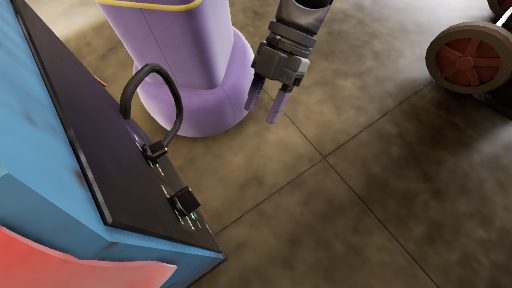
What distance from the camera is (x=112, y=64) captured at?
1.128 m

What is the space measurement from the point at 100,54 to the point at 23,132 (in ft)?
3.975

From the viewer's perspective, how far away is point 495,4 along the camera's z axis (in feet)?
3.715

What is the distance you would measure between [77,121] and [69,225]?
0.378 ft

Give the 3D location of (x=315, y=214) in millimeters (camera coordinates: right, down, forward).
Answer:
(190, 225, 832)

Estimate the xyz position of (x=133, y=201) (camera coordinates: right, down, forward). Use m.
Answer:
(-0.113, 0.053, 0.239)

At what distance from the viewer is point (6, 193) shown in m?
0.124

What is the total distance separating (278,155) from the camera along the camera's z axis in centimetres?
92.2

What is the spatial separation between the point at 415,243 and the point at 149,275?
80.2cm

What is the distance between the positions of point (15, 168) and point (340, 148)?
0.901 m

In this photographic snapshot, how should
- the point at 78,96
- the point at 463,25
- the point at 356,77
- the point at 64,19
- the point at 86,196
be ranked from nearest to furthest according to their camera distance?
1. the point at 86,196
2. the point at 78,96
3. the point at 463,25
4. the point at 356,77
5. the point at 64,19

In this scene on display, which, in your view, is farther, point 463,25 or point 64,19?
point 64,19

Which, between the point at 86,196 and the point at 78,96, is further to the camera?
the point at 78,96

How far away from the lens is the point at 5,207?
0.127 m

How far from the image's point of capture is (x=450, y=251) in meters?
0.773

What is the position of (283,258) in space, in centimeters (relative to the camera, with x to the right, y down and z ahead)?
(8.3, 34.4, 78.1)

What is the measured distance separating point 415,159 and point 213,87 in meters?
0.725

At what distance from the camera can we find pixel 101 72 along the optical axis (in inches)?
43.76

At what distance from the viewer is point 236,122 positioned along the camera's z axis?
0.950m

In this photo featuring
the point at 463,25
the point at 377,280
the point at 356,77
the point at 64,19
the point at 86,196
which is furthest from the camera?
the point at 64,19

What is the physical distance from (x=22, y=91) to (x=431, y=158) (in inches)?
41.47

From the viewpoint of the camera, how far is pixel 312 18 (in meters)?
0.329
